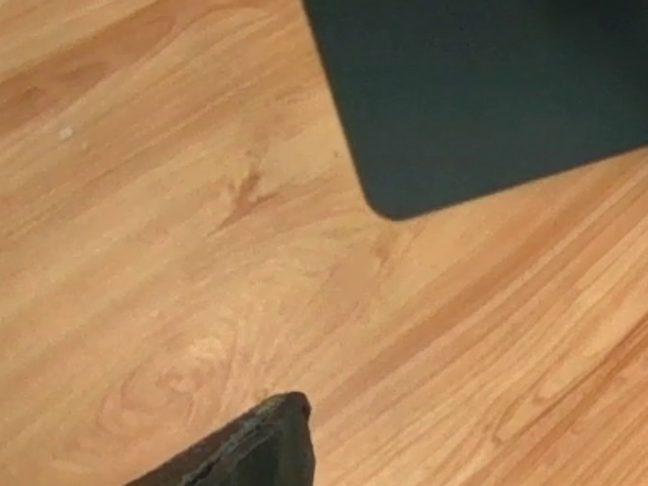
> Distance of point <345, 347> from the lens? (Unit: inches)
15.2 inches
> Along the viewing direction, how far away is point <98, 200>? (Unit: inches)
14.2 inches
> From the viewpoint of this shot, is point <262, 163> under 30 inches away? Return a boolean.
True
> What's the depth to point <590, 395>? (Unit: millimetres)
422 millimetres
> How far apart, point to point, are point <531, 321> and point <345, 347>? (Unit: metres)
0.081 metres
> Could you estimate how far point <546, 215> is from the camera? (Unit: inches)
16.7 inches
